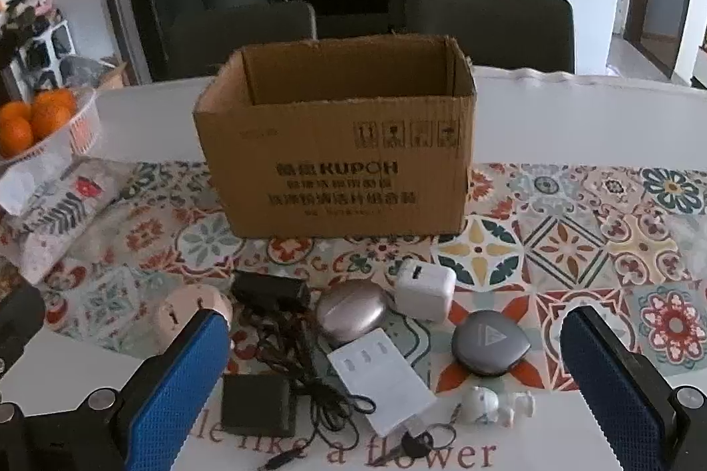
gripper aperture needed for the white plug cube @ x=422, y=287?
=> About 44 millimeters.
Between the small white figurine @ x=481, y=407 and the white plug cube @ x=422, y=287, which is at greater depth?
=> The white plug cube.
